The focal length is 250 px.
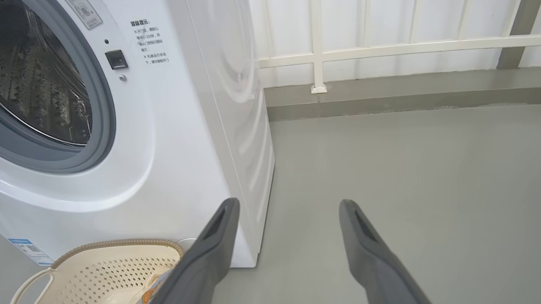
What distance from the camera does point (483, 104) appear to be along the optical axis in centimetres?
96.6

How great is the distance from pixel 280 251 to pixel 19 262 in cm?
73.0

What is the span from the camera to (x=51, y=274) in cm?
47.1

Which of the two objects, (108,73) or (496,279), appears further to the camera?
(496,279)

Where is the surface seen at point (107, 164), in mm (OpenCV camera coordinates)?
(-271, 21, 432)

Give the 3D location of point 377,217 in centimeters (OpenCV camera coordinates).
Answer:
(26.2, 16.2, 60.9)

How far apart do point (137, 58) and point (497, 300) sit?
67.8cm

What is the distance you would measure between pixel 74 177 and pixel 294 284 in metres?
0.458

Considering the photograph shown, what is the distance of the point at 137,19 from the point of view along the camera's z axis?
0.935 ft

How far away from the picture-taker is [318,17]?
38.63 inches

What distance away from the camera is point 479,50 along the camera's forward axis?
104.4 cm

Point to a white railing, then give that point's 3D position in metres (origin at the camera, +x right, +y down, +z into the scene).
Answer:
(415, 46), at (0.567, -0.413, 0.989)

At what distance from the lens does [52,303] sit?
0.459 m

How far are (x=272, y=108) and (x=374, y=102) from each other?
423 mm

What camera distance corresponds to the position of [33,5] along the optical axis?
0.975 feet

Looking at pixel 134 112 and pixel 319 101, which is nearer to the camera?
pixel 134 112

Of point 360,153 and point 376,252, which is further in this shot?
point 360,153

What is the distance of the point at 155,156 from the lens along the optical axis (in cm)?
38.7
